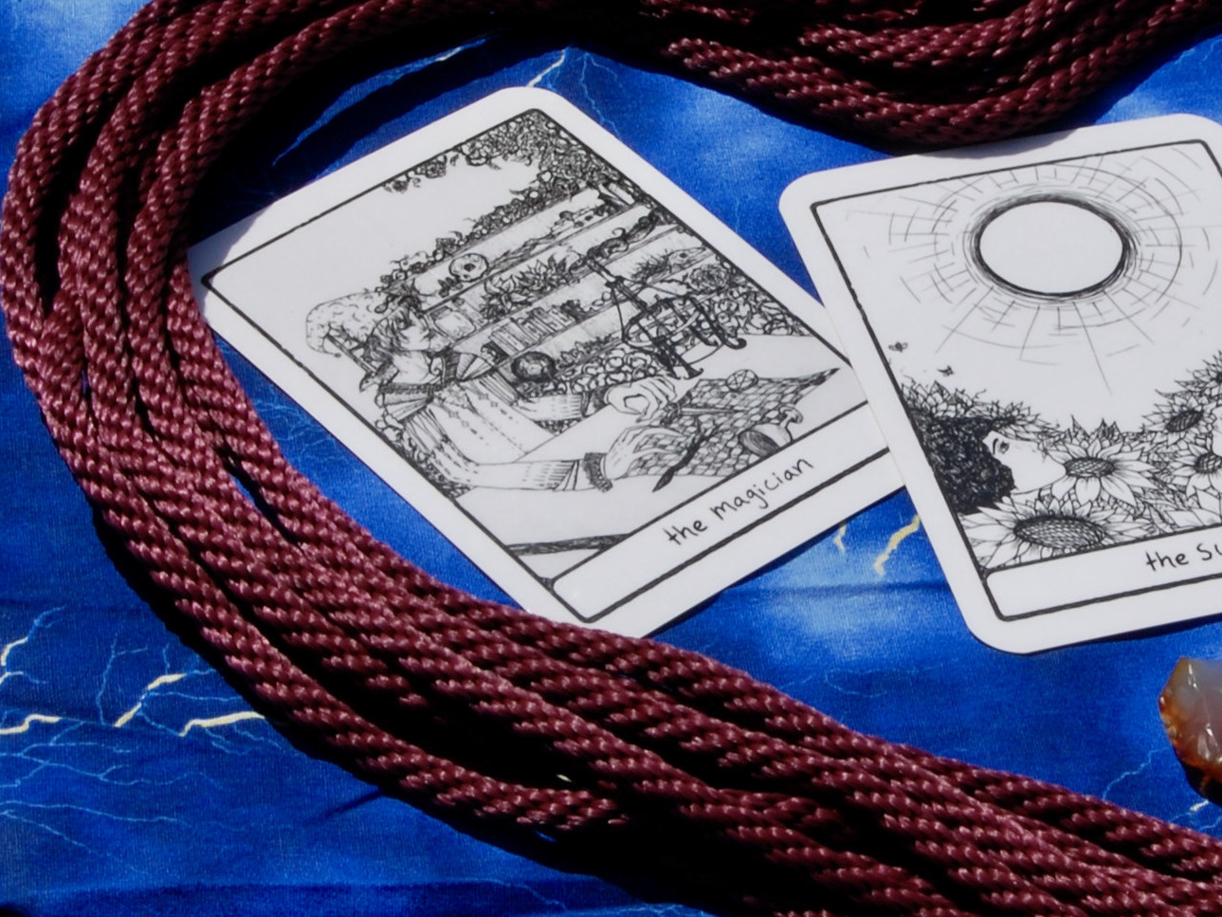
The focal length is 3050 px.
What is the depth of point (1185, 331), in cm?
47.9
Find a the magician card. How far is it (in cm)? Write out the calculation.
Pixel: (555, 361)
Edges: (259, 213), (856, 509)
Size in pixels = √((856 - 259)² + (509 - 213)²) = 666 px
Physical size ≈ 10.4 cm
Depth = focal length × physical size / size in pixels = 3050 × 10.4 / 666 = 47.6 cm
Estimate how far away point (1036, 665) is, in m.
0.446
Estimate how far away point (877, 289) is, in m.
0.483
